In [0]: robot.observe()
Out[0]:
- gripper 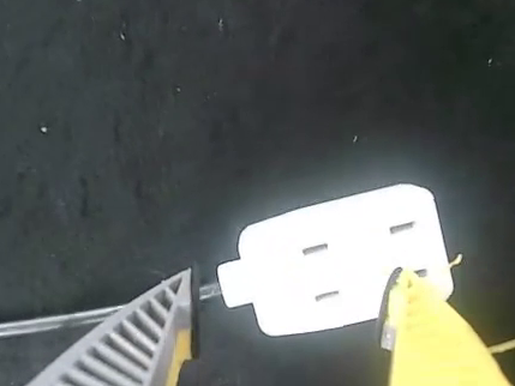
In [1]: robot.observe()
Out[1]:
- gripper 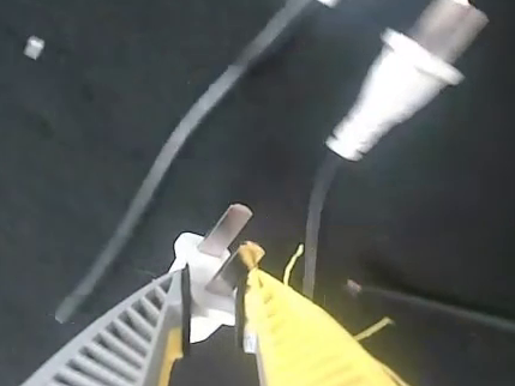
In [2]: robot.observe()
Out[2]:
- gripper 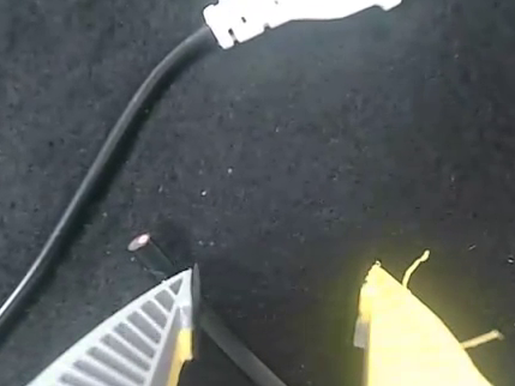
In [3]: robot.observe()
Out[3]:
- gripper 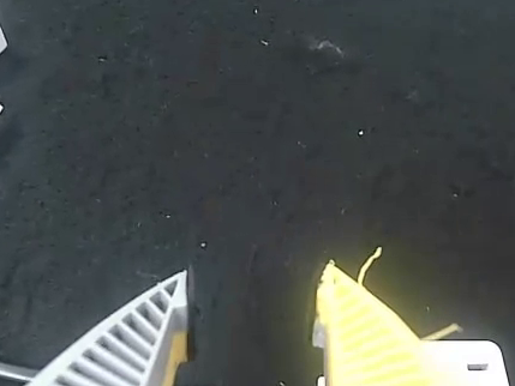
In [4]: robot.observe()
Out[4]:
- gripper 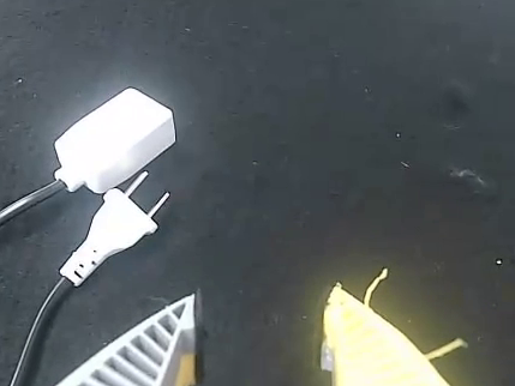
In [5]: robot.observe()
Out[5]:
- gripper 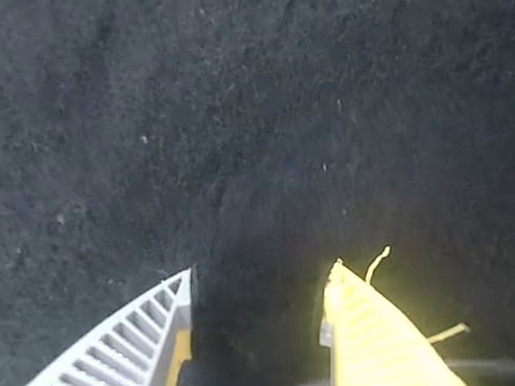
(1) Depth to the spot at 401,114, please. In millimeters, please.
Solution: 126
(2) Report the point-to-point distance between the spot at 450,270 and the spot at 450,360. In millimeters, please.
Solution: 20
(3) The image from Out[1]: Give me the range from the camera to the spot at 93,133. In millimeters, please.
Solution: 159
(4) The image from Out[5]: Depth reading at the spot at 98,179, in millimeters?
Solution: 125
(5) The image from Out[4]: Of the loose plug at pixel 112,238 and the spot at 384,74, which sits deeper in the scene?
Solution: spot at 384,74
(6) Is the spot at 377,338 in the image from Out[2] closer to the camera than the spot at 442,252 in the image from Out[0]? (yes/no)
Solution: Yes.
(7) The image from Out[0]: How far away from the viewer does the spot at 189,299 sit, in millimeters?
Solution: 112
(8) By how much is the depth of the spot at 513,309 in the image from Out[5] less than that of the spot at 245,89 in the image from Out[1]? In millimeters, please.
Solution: 32
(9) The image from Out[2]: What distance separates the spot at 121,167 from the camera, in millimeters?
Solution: 117
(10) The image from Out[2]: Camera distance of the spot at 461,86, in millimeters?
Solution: 127
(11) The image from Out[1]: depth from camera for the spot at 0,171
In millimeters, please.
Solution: 162
